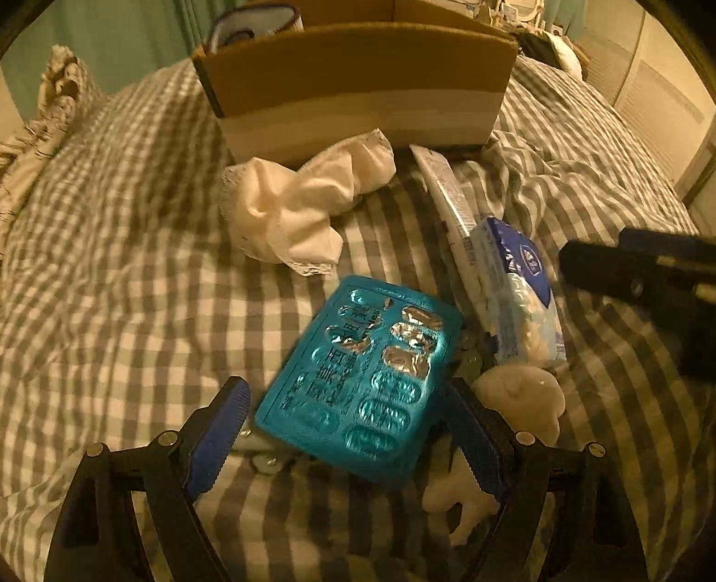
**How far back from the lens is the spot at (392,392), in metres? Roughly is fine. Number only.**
0.12

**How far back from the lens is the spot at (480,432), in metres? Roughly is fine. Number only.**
0.08

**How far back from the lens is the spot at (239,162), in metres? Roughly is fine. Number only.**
0.15

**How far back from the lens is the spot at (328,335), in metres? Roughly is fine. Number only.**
0.13

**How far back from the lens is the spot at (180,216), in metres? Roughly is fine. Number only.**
0.17

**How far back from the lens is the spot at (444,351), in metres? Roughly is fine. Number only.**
0.13

